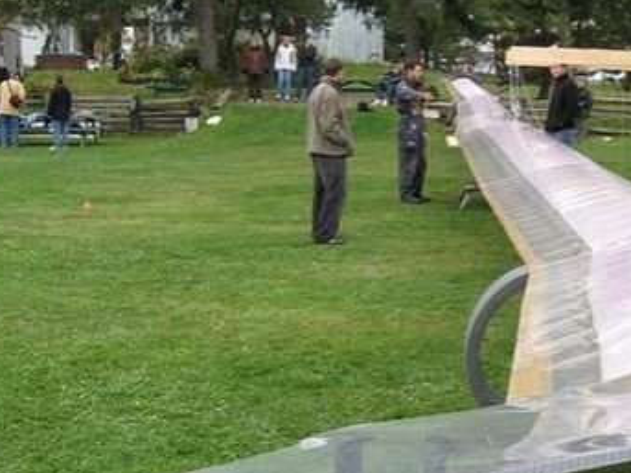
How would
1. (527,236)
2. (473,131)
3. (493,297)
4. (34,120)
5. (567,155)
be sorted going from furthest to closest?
(34,120) > (473,131) > (567,155) > (527,236) > (493,297)

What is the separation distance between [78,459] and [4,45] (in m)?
42.7

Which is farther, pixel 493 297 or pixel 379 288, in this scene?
pixel 379 288

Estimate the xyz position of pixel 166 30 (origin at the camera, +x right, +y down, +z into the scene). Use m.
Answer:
(-4.22, -5.89, 33.74)

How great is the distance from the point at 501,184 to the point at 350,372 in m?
2.80

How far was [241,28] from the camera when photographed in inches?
1299

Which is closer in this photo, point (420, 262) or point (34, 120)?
point (420, 262)

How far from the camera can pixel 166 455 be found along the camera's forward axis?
504cm

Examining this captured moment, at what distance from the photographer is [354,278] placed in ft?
29.8

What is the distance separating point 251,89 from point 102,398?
23.9 metres

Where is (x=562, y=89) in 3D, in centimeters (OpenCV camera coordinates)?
(271, -162, 1261)

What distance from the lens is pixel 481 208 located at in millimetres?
13144

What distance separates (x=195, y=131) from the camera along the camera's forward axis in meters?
26.9

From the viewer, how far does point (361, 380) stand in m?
6.15

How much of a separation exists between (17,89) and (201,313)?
18412 millimetres

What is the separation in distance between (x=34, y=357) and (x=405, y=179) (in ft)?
25.6

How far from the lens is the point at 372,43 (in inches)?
1877

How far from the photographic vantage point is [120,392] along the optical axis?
605 centimetres

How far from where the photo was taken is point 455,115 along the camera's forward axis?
1663cm

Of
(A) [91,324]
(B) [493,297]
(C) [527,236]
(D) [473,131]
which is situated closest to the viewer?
(B) [493,297]

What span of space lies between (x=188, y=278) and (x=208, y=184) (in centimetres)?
780

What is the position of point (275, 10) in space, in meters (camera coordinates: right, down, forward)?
(-1.04, -5.87, 30.36)

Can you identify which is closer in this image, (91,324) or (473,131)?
(91,324)
